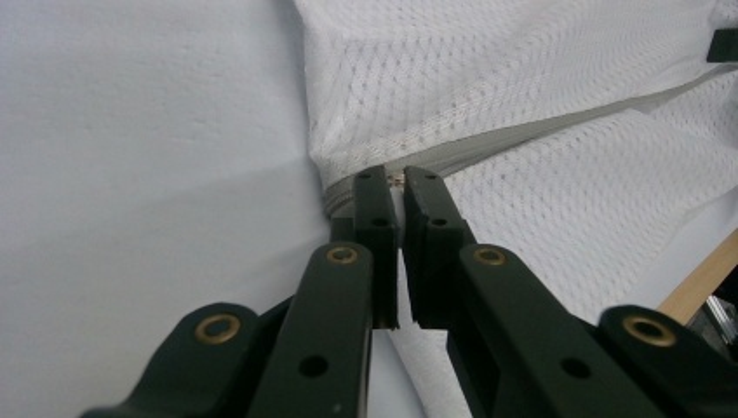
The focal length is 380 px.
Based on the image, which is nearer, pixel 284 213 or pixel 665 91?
pixel 284 213

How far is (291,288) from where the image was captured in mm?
116

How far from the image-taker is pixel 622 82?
226mm

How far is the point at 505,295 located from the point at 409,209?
39 mm

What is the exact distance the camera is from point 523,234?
164 mm

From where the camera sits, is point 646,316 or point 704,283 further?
point 704,283

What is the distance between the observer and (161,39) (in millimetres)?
116

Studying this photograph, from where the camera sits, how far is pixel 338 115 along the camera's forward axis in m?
0.121

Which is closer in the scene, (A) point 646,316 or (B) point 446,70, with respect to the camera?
(A) point 646,316

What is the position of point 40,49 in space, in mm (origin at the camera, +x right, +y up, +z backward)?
(-87, 42, -100)

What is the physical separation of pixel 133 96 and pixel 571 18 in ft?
0.704

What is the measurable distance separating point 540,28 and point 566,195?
8.5 cm

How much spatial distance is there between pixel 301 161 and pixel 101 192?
5.5cm

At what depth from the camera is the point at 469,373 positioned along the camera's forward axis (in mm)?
73

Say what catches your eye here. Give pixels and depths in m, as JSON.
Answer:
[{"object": "zipper", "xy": [540, 131], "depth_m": 0.181}]

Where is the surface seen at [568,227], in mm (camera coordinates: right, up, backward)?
(95, -8, -179)

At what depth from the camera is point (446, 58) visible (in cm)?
15.7

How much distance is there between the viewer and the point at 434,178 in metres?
0.106
